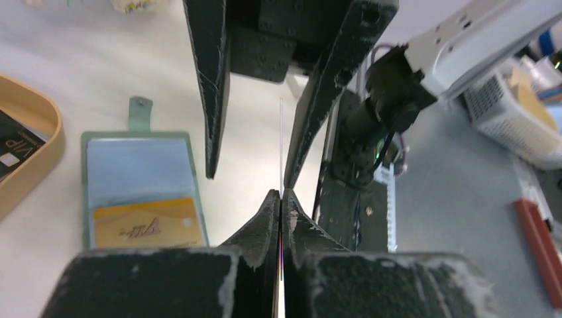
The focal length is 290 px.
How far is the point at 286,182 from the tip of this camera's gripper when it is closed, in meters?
0.03

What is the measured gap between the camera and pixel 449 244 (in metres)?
0.44

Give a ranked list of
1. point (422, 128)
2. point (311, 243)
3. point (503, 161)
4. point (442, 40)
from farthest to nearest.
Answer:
point (503, 161), point (422, 128), point (442, 40), point (311, 243)

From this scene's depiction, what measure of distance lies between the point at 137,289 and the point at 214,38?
0.427 ft

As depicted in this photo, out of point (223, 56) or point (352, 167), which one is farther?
point (352, 167)

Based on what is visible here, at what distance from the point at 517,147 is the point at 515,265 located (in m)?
0.34

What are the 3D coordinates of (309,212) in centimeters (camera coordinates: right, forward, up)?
(3.0, 36.0, -6.7)

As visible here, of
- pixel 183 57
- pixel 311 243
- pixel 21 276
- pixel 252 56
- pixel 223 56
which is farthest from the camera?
pixel 183 57

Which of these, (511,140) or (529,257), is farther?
(511,140)

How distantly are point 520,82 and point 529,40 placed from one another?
516 mm

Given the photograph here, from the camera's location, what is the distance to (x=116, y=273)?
0.103ft

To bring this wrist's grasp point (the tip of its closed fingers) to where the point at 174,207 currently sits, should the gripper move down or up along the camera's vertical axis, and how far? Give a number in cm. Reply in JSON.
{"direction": "down", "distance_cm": 2.8}

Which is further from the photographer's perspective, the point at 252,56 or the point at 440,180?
the point at 440,180

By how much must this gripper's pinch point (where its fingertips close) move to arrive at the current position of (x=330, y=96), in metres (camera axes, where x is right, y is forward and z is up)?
(0.026, 0.006, 0.053)

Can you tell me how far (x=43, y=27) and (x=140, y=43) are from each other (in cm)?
9.9

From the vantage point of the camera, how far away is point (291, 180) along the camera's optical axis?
0.583ft

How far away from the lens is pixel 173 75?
37.2 cm

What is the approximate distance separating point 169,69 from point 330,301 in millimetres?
401

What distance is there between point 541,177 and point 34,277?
3.209 feet

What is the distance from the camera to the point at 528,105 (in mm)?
644

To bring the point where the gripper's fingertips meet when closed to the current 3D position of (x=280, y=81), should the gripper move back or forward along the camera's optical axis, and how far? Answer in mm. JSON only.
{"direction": "forward", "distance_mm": 57}

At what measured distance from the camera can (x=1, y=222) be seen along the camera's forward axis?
0.22m

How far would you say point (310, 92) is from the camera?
0.525 feet

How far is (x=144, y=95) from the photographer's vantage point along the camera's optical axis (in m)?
0.34

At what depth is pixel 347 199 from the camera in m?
0.40

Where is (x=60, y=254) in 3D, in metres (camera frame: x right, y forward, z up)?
(-0.183, 0.230, -0.077)

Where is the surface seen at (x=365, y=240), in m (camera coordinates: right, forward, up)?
(0.104, 0.372, -0.104)
